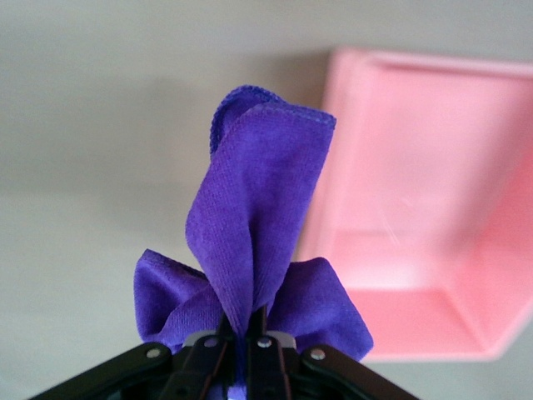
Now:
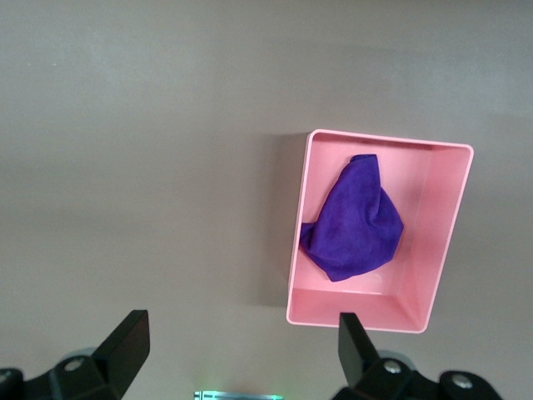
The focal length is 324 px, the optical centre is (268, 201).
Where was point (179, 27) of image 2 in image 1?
out of view
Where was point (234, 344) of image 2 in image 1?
hidden
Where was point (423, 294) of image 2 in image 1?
[497, 308]
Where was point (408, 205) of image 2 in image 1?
[489, 171]
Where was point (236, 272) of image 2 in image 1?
hidden
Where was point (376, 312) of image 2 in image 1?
[420, 322]
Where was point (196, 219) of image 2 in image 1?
[141, 209]
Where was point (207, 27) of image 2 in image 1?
out of view
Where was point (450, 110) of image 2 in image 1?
out of view
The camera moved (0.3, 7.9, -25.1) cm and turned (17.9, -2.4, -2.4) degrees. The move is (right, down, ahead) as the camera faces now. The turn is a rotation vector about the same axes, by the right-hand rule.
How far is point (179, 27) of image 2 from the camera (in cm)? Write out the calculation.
Same point in image 1: out of view, so can't triangulate
Depth ≈ 50.9 cm
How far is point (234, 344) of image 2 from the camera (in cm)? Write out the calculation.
Same point in image 1: hidden, so can't triangulate
Depth ≈ 66.6 cm
